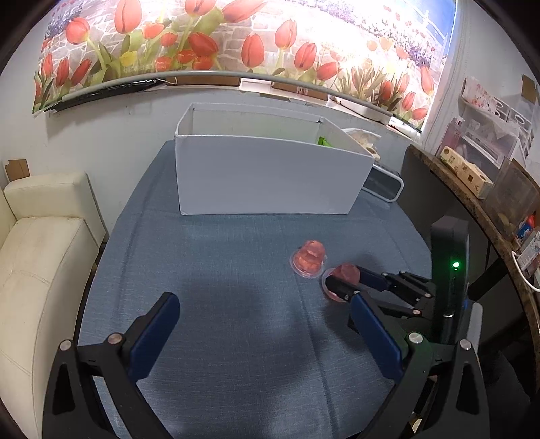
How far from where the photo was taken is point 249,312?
0.675ft

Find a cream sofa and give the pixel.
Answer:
(40, 270)

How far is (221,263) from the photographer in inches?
9.49

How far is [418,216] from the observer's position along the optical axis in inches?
37.90

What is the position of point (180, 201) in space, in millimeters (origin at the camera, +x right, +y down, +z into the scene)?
(-117, -44, 265)

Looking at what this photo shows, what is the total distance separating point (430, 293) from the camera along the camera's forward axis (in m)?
0.160

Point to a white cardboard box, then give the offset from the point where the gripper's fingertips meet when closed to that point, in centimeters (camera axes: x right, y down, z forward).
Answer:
[266, 168], offset (0.0, -11.7, 12.6)

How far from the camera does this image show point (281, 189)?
288mm

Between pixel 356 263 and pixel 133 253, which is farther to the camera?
pixel 356 263

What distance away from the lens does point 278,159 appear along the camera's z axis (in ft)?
0.820

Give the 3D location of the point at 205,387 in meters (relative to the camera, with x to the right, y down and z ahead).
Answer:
(-0.055, 0.138, 0.142)

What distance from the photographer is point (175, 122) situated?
50.8cm

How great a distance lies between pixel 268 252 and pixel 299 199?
0.098m

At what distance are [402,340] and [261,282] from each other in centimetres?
18.1

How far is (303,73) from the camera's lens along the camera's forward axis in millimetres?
454

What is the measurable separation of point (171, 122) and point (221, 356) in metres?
0.606

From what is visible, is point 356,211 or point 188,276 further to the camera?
point 356,211

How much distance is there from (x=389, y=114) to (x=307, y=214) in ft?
2.032

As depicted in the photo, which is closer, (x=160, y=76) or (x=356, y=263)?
(x=356, y=263)
